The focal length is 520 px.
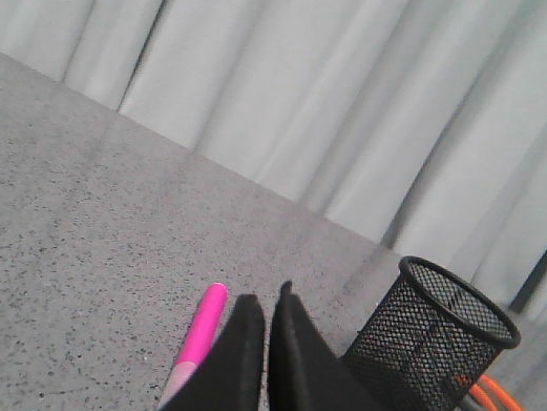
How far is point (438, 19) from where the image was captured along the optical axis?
0.640 m

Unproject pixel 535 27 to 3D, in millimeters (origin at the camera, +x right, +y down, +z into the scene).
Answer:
(332, -225, 655)

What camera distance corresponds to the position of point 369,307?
1.703 ft

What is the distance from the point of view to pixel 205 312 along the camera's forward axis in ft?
1.106

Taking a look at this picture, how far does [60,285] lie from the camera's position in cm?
30.9

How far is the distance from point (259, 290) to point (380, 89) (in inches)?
14.18

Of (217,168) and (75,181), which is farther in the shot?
(217,168)

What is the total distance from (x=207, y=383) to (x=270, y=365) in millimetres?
30

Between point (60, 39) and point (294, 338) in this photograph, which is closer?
point (294, 338)

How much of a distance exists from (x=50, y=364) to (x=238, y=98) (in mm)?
473

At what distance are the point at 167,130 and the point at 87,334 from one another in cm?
39.9

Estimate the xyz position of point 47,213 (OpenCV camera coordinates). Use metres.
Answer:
(-0.158, 0.006, 0.365)

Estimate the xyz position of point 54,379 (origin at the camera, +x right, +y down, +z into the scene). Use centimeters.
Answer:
(-10.4, 8.2, 25.0)

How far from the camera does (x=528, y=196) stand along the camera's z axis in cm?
75.8

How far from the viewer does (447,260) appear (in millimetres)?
745

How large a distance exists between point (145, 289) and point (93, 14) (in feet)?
1.308

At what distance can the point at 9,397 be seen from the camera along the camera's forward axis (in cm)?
23.1

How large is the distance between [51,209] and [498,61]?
22.66 inches

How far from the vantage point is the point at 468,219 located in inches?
28.43

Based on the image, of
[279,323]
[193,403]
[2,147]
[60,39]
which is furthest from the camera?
[60,39]

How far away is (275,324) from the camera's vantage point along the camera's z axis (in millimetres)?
100

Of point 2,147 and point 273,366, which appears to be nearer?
point 273,366

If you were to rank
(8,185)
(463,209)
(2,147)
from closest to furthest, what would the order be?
(8,185)
(2,147)
(463,209)
